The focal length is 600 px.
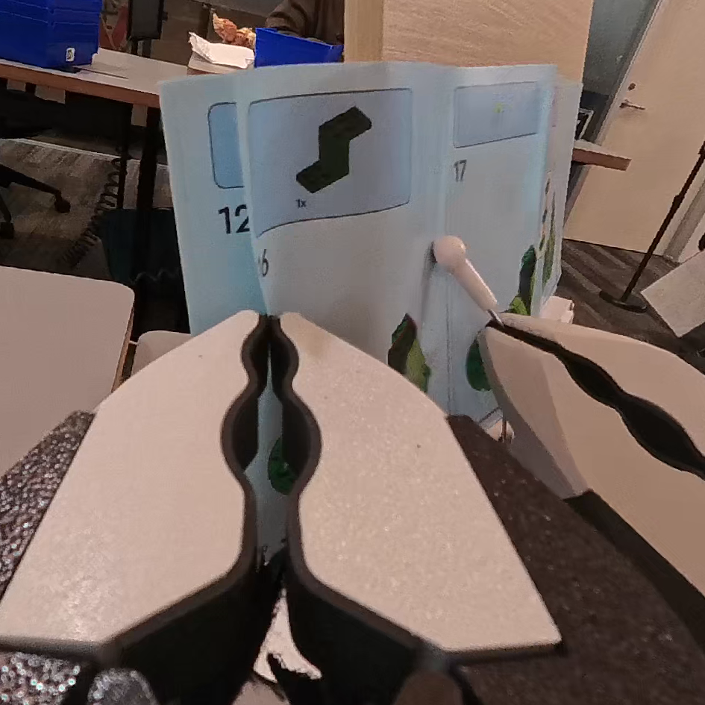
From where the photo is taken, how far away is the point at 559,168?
0.286 meters

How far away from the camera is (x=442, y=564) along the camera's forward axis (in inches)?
2.91

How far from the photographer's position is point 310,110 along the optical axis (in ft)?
0.406

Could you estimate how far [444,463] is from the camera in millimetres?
89

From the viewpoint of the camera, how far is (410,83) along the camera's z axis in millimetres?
141

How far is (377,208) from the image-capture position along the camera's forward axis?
144 millimetres

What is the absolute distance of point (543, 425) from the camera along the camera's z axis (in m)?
0.182

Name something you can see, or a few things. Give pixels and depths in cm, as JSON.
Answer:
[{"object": "pale blue instruction booklet", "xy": [336, 188], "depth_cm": 13.4}]

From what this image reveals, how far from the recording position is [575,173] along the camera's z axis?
417.3 cm
